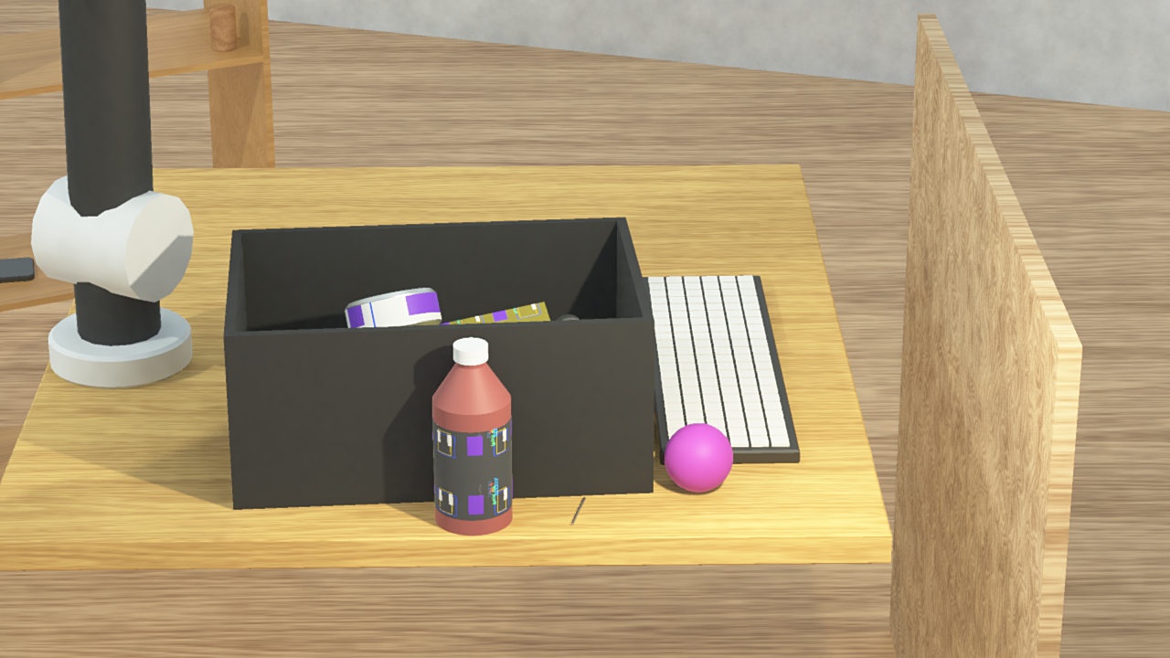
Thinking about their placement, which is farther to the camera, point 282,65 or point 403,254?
point 282,65

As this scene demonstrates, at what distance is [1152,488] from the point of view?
13.091 ft

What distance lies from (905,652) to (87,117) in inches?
51.64

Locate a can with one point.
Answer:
[396, 310]

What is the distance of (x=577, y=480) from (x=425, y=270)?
0.301 meters

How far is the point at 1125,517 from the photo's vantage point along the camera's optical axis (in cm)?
390.6

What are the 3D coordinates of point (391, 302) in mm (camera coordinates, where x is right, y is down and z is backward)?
(-174, -24, -2527)

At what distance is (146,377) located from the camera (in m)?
2.764

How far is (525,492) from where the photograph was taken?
2538 mm

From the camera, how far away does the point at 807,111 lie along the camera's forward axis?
5.526m

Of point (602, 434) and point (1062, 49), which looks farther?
point (1062, 49)

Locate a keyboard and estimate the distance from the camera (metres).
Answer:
(719, 366), 2.770 metres

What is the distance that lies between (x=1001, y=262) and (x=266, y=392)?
2.386 feet

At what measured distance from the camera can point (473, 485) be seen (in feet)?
8.050

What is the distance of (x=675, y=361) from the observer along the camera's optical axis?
9.146 feet

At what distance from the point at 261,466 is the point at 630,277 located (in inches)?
15.10

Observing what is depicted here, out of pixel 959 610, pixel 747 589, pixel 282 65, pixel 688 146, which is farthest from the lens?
pixel 282 65

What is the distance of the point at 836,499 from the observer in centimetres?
253.7

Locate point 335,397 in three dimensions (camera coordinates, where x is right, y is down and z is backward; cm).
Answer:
(-22.2, 6.0, -248.5)
